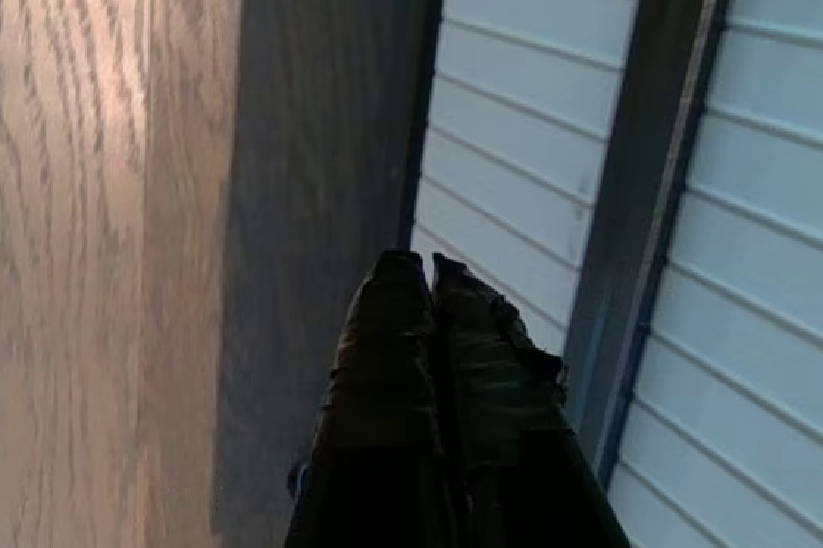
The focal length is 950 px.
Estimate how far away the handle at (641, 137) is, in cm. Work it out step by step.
Actual size ≈ 2.3 cm
Edge pixels: (611, 130), (691, 149)
Size in the image = √((691 - 611)² + (149 - 130)²) = 82 px
Depth = focal length · actual size / size in the image = 950 · 2.3 / 82 = 26.6 cm
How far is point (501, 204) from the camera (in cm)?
34.6
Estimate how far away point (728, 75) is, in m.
0.239
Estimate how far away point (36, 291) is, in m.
0.484
